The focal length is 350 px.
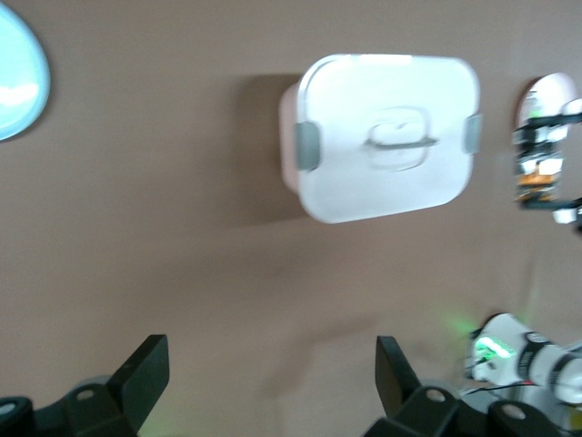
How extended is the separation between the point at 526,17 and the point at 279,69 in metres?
0.607

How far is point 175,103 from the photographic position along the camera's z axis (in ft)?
1.794

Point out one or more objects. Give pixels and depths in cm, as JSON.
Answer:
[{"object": "box", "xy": [381, 137], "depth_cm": 52.9}]

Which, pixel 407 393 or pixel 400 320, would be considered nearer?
pixel 407 393

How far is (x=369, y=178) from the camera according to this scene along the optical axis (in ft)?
1.768

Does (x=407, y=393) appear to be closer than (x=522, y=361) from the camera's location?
Yes

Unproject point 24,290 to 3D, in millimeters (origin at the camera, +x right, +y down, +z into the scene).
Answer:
(-408, 104, 529)

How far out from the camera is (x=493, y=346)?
948 mm

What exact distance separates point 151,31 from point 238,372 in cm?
62.7

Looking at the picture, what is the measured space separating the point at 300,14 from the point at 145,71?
0.893ft

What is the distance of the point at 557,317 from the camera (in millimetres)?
1155

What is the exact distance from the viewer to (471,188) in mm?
846

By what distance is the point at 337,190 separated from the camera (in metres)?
0.521

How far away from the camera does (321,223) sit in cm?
70.5

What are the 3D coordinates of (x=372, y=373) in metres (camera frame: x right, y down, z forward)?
(0.195, 0.375, 0.871)

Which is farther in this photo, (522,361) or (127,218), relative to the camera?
(522,361)

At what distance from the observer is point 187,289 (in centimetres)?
62.9

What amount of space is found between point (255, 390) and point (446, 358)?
0.558 meters
